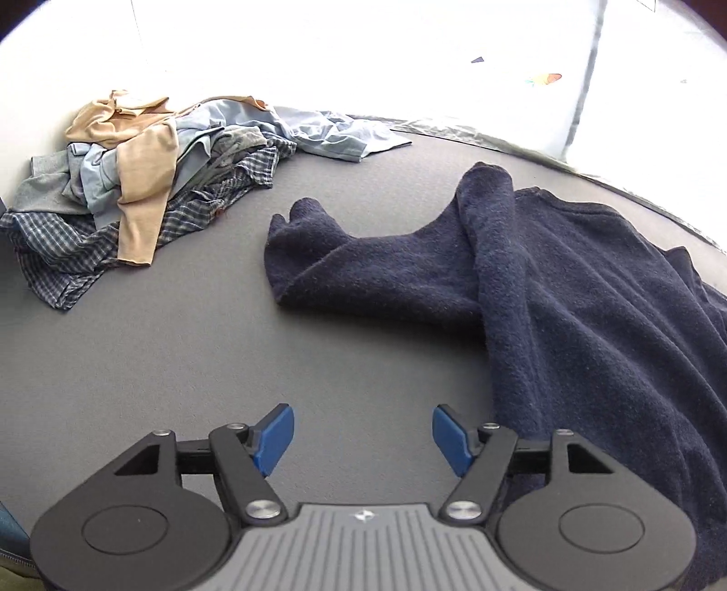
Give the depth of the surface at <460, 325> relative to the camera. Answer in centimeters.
About 24.4 cm.
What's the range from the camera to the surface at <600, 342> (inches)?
8.7 in from the camera.
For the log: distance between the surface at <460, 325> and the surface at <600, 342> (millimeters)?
Close to 118 mm.
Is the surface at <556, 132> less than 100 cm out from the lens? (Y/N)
Y
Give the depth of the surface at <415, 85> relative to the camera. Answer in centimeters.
Roughly 49.4 cm from the viewpoint.
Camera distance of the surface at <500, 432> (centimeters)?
Approximately 9.7 cm.
